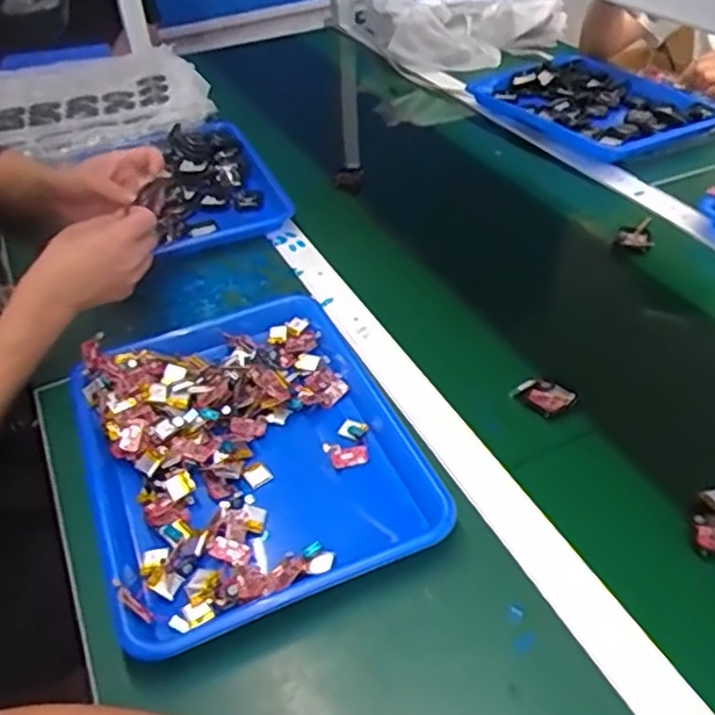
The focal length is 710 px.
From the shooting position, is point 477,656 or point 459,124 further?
point 459,124

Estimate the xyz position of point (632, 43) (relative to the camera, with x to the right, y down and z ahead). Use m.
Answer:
(0.451, -0.515, 1.168)

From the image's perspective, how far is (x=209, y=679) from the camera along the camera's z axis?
1.535 feet

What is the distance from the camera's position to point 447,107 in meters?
1.333

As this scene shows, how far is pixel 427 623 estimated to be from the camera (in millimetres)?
478

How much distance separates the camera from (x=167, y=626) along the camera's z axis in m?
0.485

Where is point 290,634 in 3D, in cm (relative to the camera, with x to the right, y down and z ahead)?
(-4.5, 18.8, 48.4)

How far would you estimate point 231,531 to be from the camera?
0.530 meters

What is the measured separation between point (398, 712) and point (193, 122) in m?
0.861

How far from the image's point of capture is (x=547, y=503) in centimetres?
58.7

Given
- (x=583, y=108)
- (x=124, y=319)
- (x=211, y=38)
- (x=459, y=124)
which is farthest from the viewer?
(x=211, y=38)

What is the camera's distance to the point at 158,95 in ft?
3.536

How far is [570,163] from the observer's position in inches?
37.75

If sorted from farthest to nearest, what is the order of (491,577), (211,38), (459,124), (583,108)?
(211,38) → (459,124) → (583,108) → (491,577)

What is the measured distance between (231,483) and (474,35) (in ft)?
3.158

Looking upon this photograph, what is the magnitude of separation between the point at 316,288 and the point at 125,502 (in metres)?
0.320

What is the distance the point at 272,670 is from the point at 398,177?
122.8 centimetres

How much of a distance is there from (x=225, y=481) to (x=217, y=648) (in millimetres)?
142

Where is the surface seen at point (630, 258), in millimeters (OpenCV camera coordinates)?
(314, -114, 817)

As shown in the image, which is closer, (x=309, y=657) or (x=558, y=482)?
(x=309, y=657)

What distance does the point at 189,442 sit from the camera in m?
0.590

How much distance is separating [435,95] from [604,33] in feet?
0.974

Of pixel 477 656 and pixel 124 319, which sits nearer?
pixel 477 656
